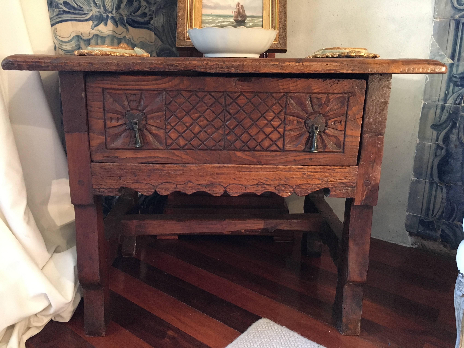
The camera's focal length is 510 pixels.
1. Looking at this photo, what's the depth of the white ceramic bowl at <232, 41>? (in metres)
1.26 meters
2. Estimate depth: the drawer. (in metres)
1.23 meters
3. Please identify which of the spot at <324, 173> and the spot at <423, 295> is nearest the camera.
the spot at <324, 173>
